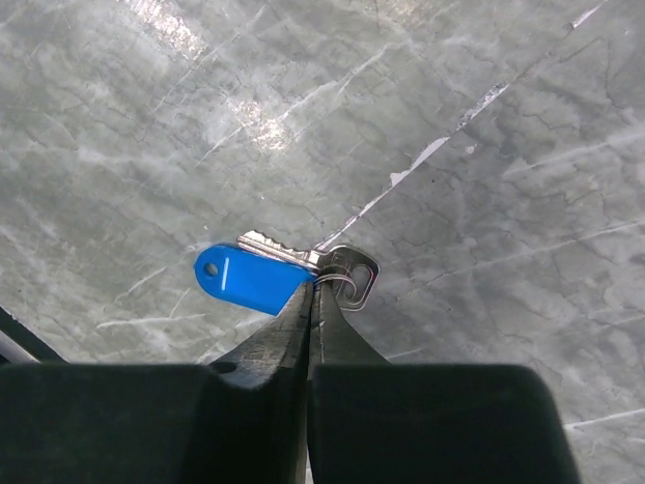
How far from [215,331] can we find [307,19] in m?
0.122

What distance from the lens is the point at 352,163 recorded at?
136mm

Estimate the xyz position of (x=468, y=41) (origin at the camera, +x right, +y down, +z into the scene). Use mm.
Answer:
(43, -59, 118)

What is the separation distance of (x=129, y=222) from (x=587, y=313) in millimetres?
173

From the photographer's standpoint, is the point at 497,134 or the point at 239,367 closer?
the point at 239,367

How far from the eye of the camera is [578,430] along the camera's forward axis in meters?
0.159

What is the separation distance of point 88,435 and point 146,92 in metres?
0.133

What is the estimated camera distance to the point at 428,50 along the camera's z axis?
120 millimetres

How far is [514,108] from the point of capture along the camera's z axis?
12.2cm

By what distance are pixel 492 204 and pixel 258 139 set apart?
0.081 metres

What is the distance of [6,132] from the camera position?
0.153 metres

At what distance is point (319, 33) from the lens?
4.86 inches

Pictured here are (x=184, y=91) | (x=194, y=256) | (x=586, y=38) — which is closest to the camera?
(x=586, y=38)

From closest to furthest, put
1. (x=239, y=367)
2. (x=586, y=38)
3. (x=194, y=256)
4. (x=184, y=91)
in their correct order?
(x=239, y=367) → (x=586, y=38) → (x=184, y=91) → (x=194, y=256)

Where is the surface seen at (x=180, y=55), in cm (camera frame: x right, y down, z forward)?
(-4.6, -6.1, 13.3)

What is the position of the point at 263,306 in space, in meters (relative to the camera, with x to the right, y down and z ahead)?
(-0.023, 0.025, 0.158)

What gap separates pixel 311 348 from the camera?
8.9cm

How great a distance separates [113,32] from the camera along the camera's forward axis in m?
0.134

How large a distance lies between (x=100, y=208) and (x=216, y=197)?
0.049 meters

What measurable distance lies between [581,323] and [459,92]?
0.303 feet

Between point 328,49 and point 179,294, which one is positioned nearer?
point 328,49

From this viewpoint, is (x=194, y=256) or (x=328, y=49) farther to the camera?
(x=194, y=256)

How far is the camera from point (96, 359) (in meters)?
0.188
